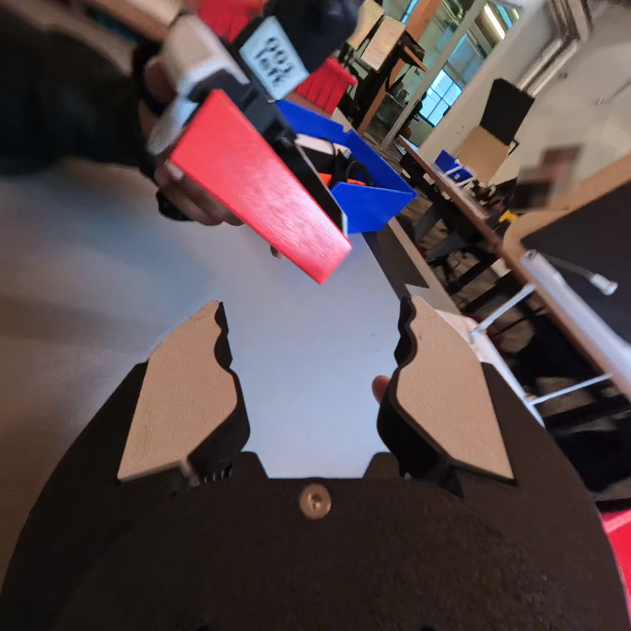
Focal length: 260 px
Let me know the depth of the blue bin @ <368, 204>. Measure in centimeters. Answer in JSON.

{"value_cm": 42.4}

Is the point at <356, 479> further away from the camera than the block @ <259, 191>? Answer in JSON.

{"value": false}

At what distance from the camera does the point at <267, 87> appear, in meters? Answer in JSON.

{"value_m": 0.207}

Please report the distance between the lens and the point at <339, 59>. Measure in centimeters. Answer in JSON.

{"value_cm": 297.4}

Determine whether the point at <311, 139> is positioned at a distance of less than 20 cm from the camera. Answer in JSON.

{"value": false}

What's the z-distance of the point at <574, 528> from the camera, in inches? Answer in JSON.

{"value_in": 1.9}

